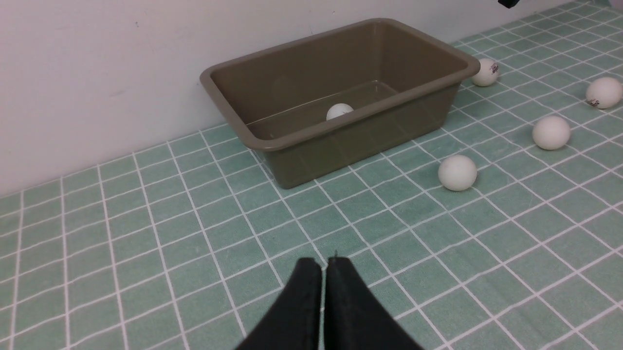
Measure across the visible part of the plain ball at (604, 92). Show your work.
True size ≈ 4.0 cm
Opposite edges: (604, 77), (604, 108)
Size in the image = 108 - 77 = 31 px
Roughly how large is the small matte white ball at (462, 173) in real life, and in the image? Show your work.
True size ≈ 4.0 cm
Opposite edges: (438, 173), (476, 173)
Size in the image = 476 - 438 = 38 px
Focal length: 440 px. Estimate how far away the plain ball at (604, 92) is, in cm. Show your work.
Depth = focal length × true size / size in the image = 440 × 4.0 / 31 = 56.8 cm
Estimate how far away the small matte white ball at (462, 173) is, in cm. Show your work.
Depth = focal length × true size / size in the image = 440 × 4.0 / 38 = 46.3 cm
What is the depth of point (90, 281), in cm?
45.5
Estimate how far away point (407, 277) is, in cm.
41.5
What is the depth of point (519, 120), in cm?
59.1
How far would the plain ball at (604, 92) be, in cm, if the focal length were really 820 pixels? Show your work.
Depth = focal length × true size / size in the image = 820 × 4.0 / 31 = 105.8 cm
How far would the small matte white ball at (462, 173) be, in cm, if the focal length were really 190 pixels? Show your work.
Depth = focal length × true size / size in the image = 190 × 4.0 / 38 = 20.0 cm
